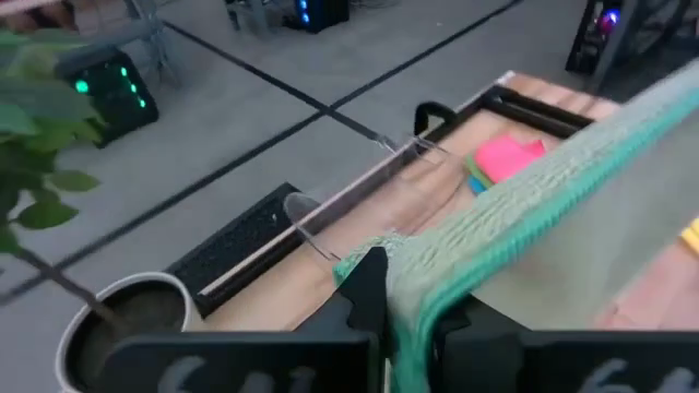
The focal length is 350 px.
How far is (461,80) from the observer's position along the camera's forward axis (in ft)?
8.034

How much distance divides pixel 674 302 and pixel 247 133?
2246 millimetres

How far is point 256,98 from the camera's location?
2.609m

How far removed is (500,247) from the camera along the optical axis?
0.277ft

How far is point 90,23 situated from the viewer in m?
2.787

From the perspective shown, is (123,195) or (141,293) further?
(123,195)

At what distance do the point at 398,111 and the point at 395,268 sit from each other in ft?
7.417

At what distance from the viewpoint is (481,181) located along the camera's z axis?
0.634m

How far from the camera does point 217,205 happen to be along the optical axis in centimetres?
189.0

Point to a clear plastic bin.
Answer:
(371, 186)

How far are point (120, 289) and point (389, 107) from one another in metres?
2.079

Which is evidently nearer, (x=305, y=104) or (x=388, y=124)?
(x=388, y=124)

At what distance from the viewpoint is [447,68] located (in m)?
2.585

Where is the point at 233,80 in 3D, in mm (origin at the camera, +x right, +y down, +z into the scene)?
(-966, -969, 2846)

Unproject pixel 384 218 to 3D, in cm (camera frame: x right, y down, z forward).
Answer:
(5.5, 3.2, 60.8)

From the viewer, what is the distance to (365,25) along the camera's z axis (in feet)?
10.716

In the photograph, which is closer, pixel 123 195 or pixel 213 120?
pixel 123 195

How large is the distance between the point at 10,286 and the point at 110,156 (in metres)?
0.928
